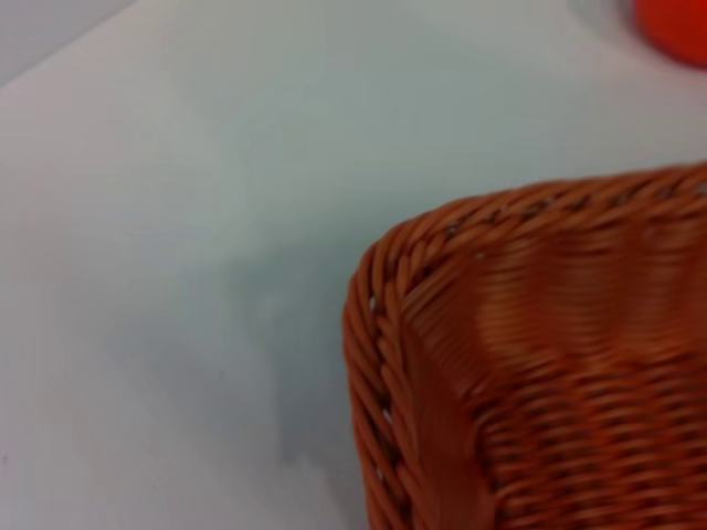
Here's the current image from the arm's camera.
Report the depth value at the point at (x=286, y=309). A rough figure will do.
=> around 26 cm
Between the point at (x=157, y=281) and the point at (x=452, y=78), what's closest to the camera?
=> the point at (x=157, y=281)
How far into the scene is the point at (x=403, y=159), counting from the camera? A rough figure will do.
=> around 30 cm
